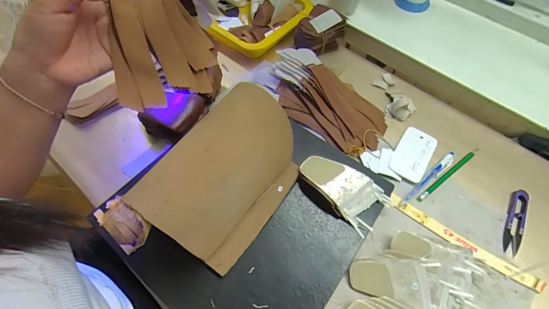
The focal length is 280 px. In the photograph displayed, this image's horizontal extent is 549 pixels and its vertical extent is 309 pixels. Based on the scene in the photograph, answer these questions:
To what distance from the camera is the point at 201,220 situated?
0.902 ft

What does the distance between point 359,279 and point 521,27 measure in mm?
592

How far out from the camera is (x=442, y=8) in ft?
1.946

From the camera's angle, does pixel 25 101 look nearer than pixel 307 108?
Yes

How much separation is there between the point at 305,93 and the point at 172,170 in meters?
0.275

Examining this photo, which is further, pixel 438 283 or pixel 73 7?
pixel 438 283

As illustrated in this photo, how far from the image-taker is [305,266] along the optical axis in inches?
13.78

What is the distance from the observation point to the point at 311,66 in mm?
479

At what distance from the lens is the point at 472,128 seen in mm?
483

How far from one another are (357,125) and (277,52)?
0.613 ft

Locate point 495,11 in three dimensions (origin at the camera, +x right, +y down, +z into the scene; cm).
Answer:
(44.7, -28.8, 57.1)

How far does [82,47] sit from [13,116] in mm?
96

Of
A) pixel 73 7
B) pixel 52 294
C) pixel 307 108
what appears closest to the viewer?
pixel 52 294

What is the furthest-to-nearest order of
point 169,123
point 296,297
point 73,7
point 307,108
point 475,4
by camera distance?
point 475,4 > point 307,108 > point 169,123 > point 296,297 > point 73,7

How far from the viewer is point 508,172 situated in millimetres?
433

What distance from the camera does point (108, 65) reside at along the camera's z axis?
0.285 meters

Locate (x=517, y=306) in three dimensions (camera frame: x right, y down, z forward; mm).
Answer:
(298, 187, 345)

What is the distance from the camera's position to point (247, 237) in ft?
1.177

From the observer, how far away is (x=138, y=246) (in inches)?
14.02

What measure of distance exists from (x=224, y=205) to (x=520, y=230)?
0.407 metres

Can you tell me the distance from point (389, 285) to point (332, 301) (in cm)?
7.1

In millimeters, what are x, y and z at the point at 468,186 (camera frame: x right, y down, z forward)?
(290, 48, 422)

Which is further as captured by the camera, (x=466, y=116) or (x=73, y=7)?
(x=466, y=116)
